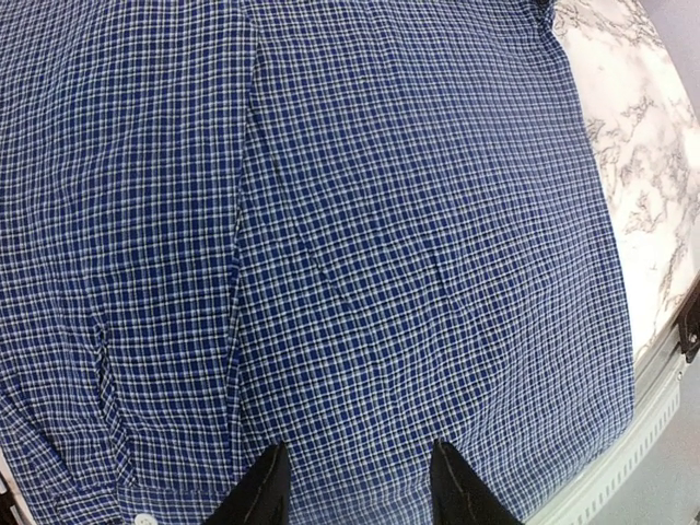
If I drew a straight line from the spot at pixel (x=284, y=45) to the spot at pixel (x=323, y=318), how long would it be? Answer in cm. About 15.3 cm.
Less than 10 cm from the camera: is that where the spot at pixel (x=293, y=163) is? Yes or no? No.
From the camera, how far is the spot at pixel (x=634, y=104)? Answer in cm. About 28.6 cm.
How far apart are the spot at pixel (x=293, y=163) and the spot at pixel (x=205, y=207) in real space, point to point? Answer in cm. About 5.0 cm.
How far away from the viewer does the spot at pixel (x=269, y=357) sit? Answer in cm. About 17.0 cm.
